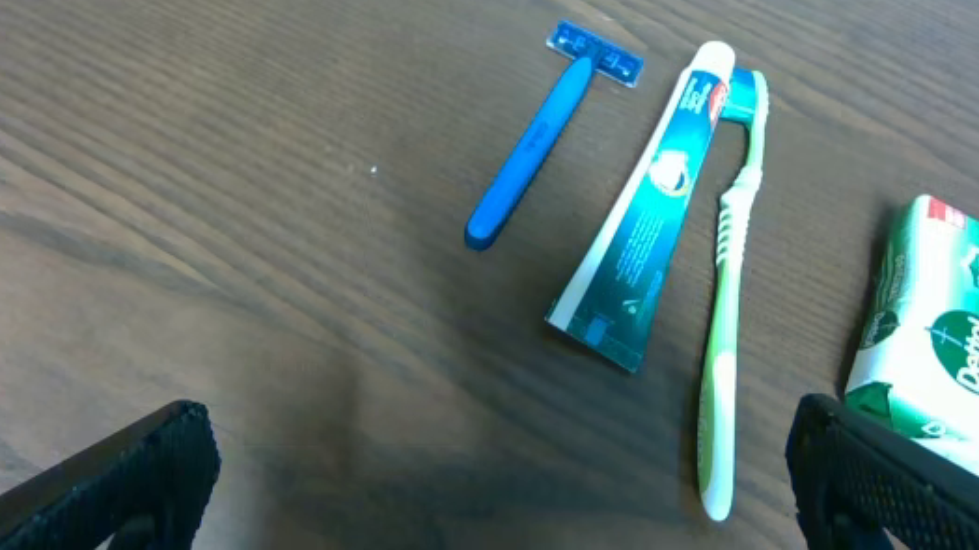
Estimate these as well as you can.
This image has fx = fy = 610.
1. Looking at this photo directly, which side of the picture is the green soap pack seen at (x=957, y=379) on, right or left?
right
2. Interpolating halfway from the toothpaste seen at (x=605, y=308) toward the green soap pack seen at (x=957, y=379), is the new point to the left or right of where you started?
right
